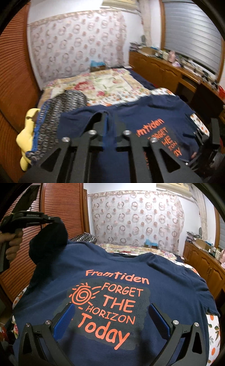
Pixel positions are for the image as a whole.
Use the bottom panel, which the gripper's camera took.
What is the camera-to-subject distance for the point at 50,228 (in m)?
0.168

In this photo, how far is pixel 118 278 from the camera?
231mm

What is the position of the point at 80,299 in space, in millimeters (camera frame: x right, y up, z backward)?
(-69, -45, -179)

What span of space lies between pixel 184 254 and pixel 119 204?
1.920m

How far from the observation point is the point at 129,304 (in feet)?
0.528

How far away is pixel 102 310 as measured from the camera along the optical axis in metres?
0.154

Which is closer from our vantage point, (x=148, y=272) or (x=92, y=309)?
(x=92, y=309)

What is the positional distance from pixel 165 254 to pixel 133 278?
121.1 cm

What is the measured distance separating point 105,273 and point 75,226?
1.152 m

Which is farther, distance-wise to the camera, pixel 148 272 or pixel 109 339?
pixel 148 272

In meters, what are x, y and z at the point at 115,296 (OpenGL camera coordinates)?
(0.007, -0.036, -0.183)

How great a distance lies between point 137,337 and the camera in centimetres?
10.3

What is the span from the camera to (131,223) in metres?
1.657

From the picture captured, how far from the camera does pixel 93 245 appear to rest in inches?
13.87

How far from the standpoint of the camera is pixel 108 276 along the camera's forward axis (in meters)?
0.240

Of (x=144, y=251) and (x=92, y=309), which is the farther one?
(x=144, y=251)

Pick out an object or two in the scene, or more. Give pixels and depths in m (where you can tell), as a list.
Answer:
- sleeve (53, 239)
- bed (213, 325)
- navy T-shirt (161, 273): 0.233 m

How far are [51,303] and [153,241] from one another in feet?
6.968
